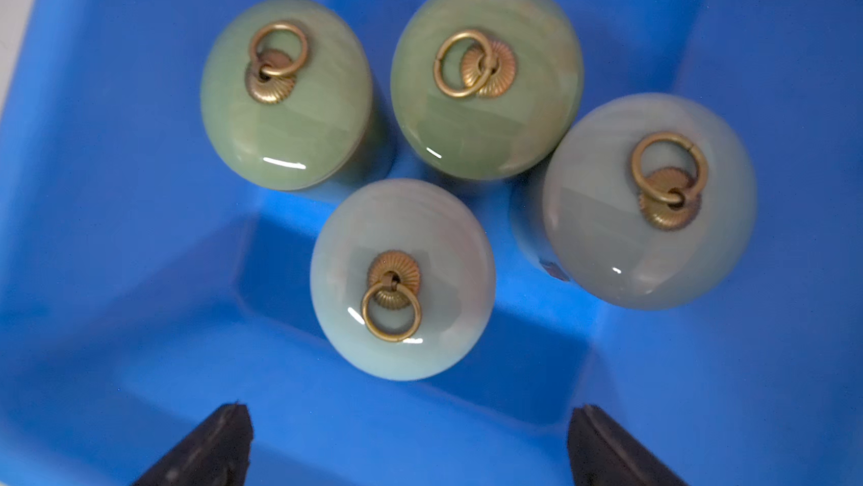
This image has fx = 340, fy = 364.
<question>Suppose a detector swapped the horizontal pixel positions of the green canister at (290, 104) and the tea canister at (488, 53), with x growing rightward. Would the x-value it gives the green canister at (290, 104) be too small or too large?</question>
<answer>Too large</answer>
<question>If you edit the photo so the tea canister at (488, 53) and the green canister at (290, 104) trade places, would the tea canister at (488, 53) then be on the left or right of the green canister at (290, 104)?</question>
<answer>Left</answer>
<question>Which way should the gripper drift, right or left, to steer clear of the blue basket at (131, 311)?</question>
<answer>Right</answer>
